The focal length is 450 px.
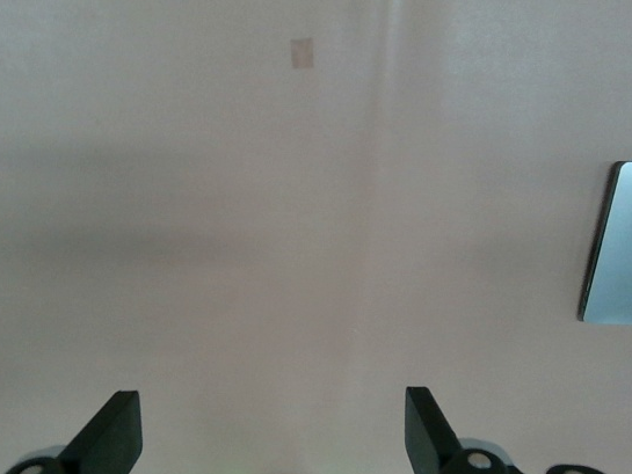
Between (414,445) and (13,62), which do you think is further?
(13,62)

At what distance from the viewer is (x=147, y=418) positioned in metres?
0.61

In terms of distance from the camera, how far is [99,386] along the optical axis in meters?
0.59

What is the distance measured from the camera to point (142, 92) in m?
0.48

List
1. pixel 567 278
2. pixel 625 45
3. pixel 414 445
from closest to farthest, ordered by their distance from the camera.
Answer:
pixel 414 445, pixel 625 45, pixel 567 278

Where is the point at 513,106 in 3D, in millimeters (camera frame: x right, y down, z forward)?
(221, -147, 504)

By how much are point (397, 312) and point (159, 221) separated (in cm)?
31.3

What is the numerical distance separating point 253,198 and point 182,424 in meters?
0.34

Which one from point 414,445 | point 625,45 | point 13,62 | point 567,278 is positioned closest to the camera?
point 414,445

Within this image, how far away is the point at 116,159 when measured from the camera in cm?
49.7

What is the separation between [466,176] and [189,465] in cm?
54.3

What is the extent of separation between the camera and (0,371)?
0.57 meters

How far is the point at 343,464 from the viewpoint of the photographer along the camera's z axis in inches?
25.61

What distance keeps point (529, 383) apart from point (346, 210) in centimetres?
35.8

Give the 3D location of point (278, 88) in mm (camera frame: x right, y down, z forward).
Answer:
(-40, -161, 483)

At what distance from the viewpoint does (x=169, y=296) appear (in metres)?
0.55

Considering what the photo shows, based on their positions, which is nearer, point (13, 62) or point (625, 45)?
point (13, 62)

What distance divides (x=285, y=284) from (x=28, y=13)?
15.86 inches

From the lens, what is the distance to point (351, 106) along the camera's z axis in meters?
0.49

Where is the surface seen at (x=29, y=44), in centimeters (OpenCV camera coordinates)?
(-30.0, -20.2, 45.4)

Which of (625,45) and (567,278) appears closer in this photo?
(625,45)

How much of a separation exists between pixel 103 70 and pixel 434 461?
49.3 cm

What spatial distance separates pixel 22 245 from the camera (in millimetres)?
521
